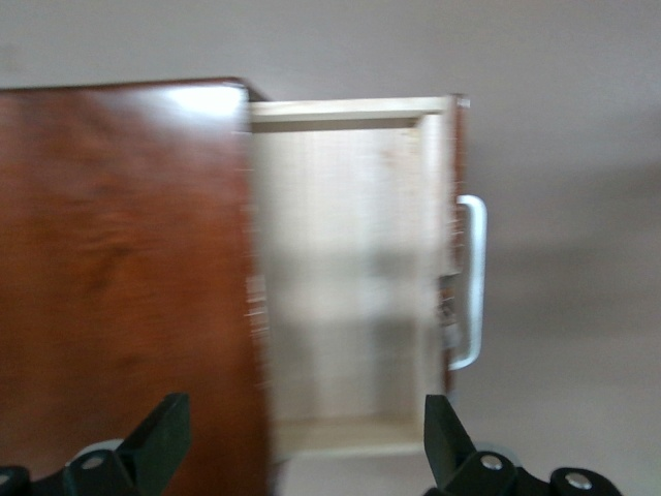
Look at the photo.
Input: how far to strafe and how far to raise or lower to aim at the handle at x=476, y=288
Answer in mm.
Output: right 145 and up 9
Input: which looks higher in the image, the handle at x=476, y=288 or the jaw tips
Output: the handle at x=476, y=288
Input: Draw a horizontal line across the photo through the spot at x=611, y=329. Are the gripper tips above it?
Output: no
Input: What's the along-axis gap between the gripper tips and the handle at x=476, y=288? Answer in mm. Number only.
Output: 215
